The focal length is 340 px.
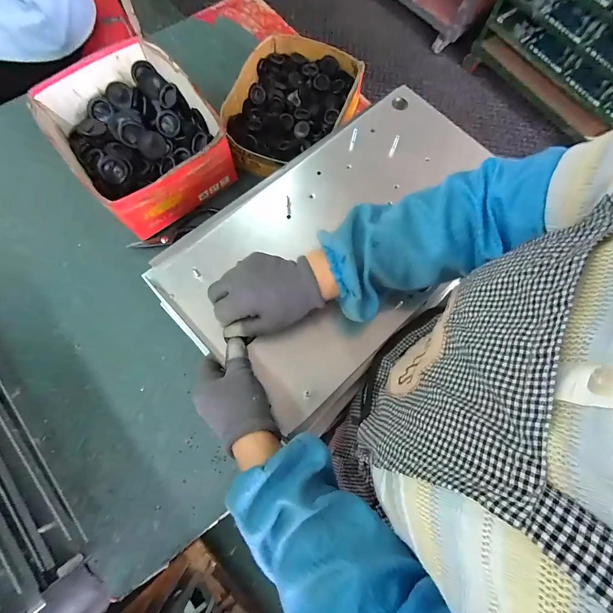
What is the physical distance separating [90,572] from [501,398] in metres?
0.535

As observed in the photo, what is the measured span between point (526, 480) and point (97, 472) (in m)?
0.515

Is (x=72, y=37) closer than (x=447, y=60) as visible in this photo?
Yes

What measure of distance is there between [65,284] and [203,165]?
0.954 ft

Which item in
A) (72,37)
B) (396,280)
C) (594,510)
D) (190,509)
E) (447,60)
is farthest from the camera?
(447,60)

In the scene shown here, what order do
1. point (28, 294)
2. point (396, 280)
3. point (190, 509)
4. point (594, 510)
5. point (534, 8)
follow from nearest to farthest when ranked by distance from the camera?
1. point (594, 510)
2. point (396, 280)
3. point (190, 509)
4. point (28, 294)
5. point (534, 8)

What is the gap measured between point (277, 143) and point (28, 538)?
644mm

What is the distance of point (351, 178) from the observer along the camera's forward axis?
49.0cm

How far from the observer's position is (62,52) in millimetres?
1058

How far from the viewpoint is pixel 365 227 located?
0.348m

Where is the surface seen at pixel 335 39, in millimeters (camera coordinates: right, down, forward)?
(182, -1653, 2118)

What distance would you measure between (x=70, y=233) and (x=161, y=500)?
441 mm

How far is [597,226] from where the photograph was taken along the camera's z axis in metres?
0.212

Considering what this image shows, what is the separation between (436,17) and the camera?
1.763 metres

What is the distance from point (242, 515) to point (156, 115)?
629 millimetres

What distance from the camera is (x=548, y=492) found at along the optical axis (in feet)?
0.502

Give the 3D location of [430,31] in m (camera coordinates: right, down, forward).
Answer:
(0.679, -1.500, 1.865)

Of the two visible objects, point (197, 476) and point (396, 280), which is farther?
point (197, 476)

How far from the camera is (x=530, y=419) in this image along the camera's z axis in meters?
0.176

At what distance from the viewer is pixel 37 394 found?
0.493 metres

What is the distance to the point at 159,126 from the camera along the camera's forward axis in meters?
0.596

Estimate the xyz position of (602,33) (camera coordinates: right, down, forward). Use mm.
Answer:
(1234, -1139, 1426)

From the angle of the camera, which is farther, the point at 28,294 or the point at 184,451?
the point at 28,294
